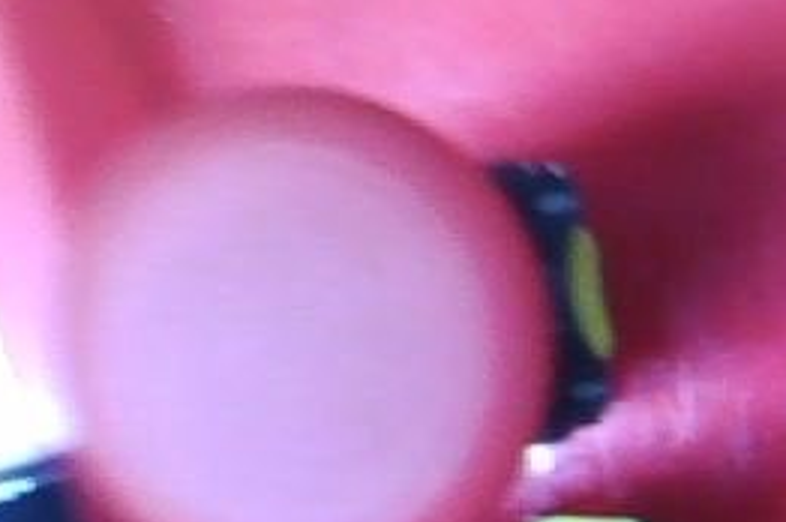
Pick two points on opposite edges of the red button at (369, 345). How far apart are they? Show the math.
True size: about 3.6 cm
Opposite edges: (76, 345), (547, 345)
Apparent size = 547 - 76 = 471 px
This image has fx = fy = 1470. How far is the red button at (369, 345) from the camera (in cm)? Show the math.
Distance from the camera = focal length * true size / apparent size = 1470 * 3.6 / 471 = 11.2 cm
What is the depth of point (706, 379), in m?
0.179
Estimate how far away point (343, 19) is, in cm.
18.0
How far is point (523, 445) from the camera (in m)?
0.110
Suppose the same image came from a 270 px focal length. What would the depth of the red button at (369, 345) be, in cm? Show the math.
Distance from the camera = focal length * true size / apparent size = 270 * 3.6 / 471 = 2.1 cm
